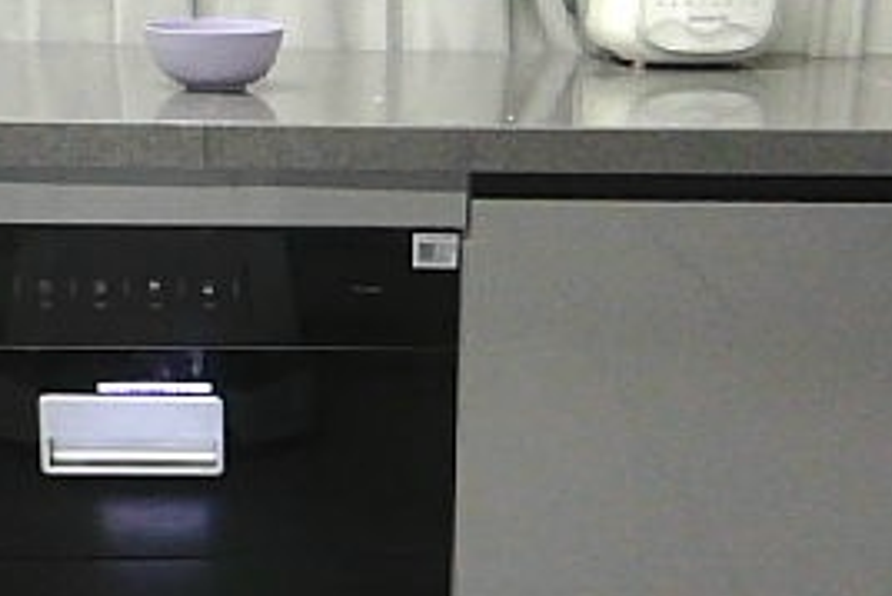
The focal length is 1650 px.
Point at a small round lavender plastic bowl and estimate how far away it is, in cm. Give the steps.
Location: (208, 51)
Opposite edges: (151, 54), (274, 54)
Apparent span = 274 - 151 = 123 px
Actual span: about 11.4 cm
Depth = focal length * actual span / apparent span = 1650 * 11.4 / 123 = 152.9 cm
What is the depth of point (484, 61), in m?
1.843
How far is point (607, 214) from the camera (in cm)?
142.4
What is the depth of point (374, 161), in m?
1.395
